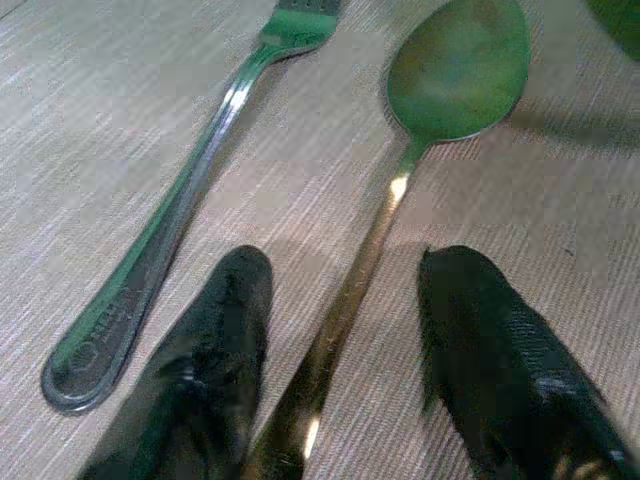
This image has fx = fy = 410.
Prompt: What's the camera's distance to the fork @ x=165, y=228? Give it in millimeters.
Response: Its depth is about 109 mm.

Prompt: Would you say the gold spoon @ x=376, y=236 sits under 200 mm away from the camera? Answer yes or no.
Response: yes

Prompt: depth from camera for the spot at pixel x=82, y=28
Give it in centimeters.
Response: 15.5 cm or so.

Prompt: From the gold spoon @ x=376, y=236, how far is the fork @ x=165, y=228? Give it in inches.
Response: They're about 2.2 in apart.

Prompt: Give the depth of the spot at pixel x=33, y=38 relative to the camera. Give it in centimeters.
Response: Close to 15.5 cm.

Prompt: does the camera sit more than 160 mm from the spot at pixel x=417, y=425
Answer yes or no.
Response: no

